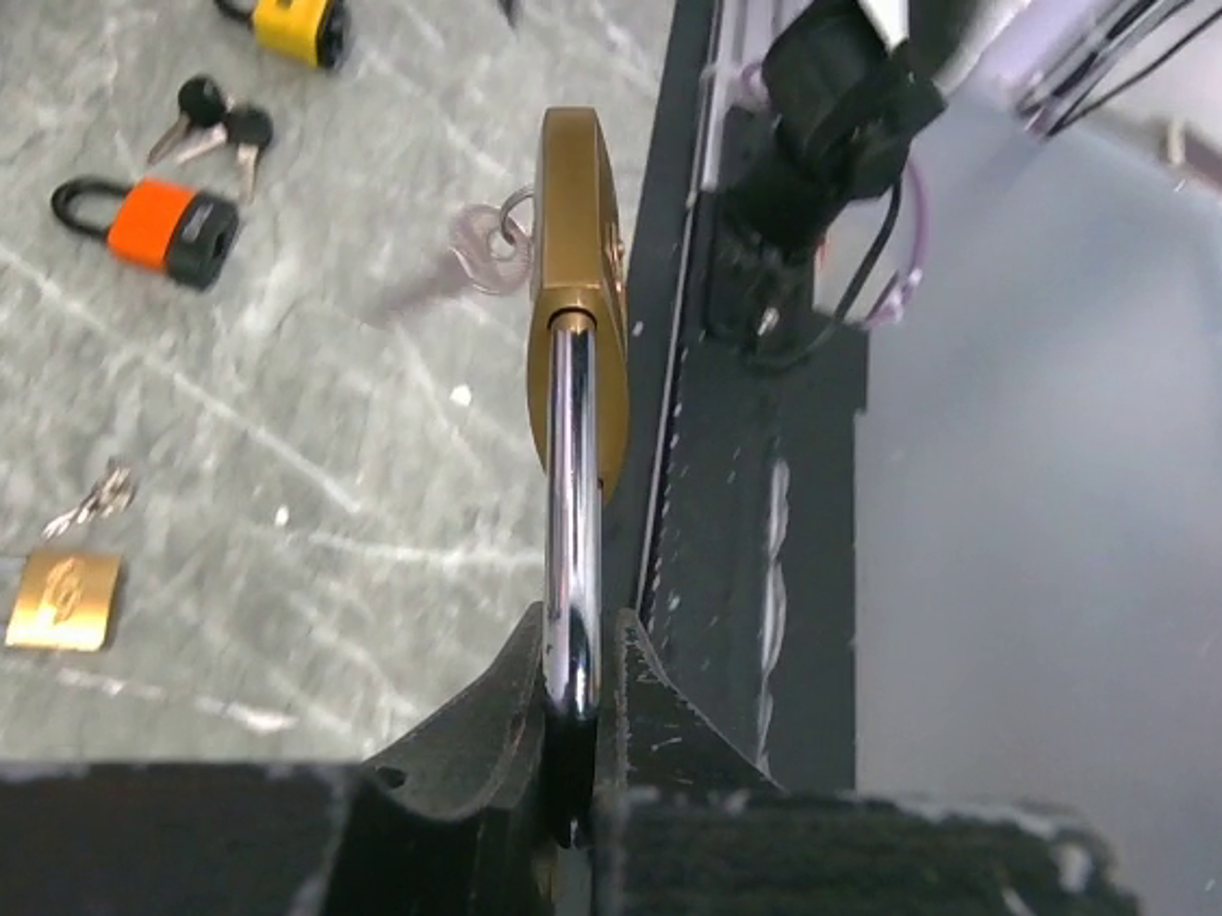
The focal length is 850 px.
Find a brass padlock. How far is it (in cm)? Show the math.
Pixel: (61, 608)
Edge pixels: (28, 556), (28, 647)
Size in the image = 647 − 556 = 91 px
Actual size ≈ 3.4 cm
Distance = focal length × actual size / size in the image = 850 × 3.4 / 91 = 31.8 cm
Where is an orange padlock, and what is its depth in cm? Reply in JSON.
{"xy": [168, 229], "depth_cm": 37.7}
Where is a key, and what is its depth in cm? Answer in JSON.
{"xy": [202, 103], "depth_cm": 41.6}
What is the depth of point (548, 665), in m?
0.107
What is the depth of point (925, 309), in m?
0.575
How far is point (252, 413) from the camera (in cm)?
38.1
